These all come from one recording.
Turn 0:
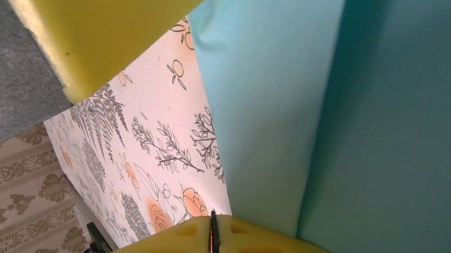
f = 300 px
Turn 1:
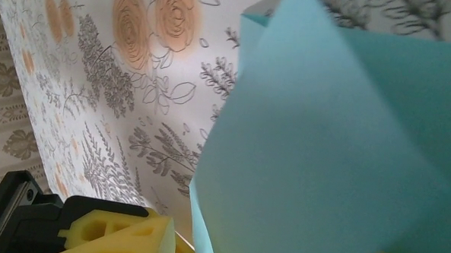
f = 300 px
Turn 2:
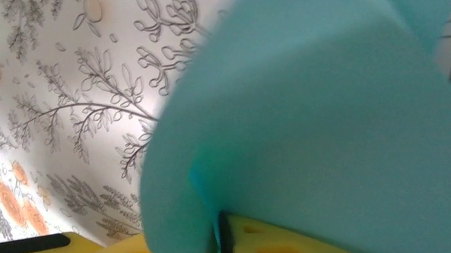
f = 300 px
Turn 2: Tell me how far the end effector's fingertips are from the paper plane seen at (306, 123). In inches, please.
The Euclidean distance from the gripper fingertips to the paper plane seen at (306, 123) is 2.0 inches.
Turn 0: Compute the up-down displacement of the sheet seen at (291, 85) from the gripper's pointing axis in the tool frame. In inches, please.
In the tool frame, the sheet seen at (291, 85)'s up/down displacement from the approach line is 2.1 inches up.
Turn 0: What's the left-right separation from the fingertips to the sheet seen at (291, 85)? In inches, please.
Measured sideways from the fingers, the position of the sheet seen at (291, 85) is 0.6 inches right.
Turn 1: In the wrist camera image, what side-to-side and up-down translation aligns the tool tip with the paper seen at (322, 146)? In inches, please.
To line the gripper up with the paper seen at (322, 146), it should move 0.9 inches right and 1.5 inches up.
